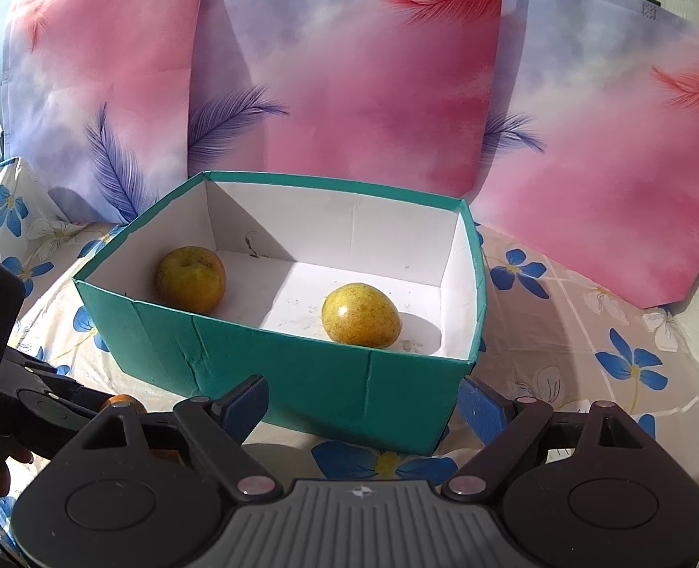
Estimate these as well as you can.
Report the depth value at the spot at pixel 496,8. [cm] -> 32.0
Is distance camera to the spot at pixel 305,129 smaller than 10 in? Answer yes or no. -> no
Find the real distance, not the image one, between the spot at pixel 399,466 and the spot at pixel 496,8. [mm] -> 505
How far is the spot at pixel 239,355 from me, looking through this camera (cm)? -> 19.9
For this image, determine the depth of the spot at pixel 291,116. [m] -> 0.441
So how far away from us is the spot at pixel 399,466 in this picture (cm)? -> 22.8
